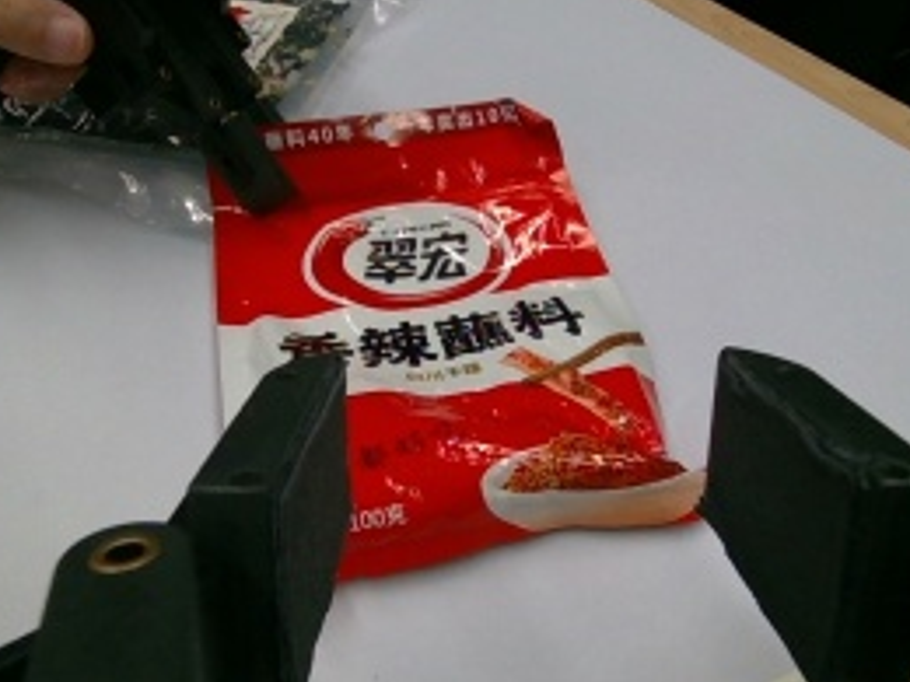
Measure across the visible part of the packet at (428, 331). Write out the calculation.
True span ≈ 15.4 cm
Edge pixels: (220, 369), (620, 297)
Span in pixels = sqrt((620 - 220)^2 + (369 - 297)^2) = 406 px
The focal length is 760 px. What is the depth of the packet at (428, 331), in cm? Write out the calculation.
Depth = focal length * true span / span in pixels = 760 * 15.4 / 406 = 28.8 cm
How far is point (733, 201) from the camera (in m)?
0.355
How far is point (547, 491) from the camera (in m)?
0.221
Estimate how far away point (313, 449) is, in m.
0.081
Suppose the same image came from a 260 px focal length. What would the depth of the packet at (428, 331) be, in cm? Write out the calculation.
Depth = focal length * true span / span in pixels = 260 * 15.4 / 406 = 9.9 cm
